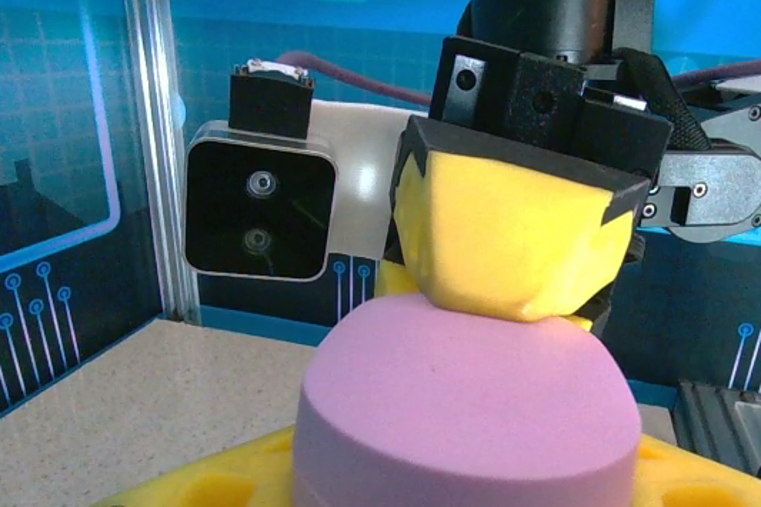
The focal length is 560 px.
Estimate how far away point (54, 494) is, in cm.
48.7
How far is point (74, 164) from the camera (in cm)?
65.0
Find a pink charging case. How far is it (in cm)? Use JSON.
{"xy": [464, 456], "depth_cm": 5.1}
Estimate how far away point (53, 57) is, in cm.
60.6
